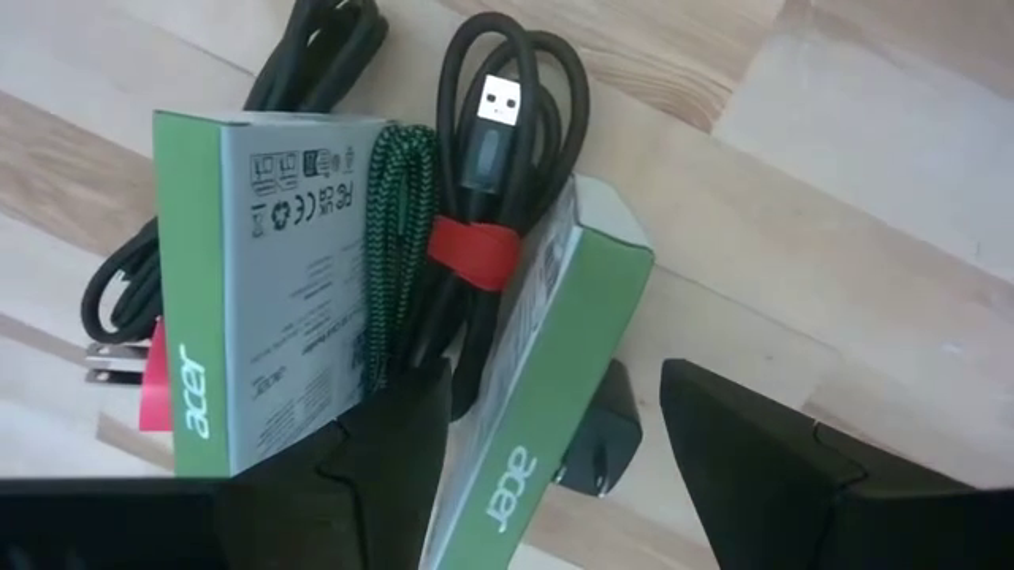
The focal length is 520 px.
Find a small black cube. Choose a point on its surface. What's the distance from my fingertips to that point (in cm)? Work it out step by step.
Where the fingertips would meet: pixel (557, 375), depth ≈ 10.9 cm
Small black cube: pixel (602, 444), depth ≈ 15.7 cm
Forward = object depth - fingertip depth = 15.7 - 10.9 = 4.8 cm
Right of the fingertips ≈ 1.8 cm
Down from the fingertips ≈ 2.9 cm
Total distance = sqrt(forward^2 + right^2 + down^2) = sqrt(4.8^2 + 1.8^2 + 2.9^2) = 5.9 cm
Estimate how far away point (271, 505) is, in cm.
4.1
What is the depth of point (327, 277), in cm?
13.9
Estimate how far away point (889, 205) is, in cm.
16.2
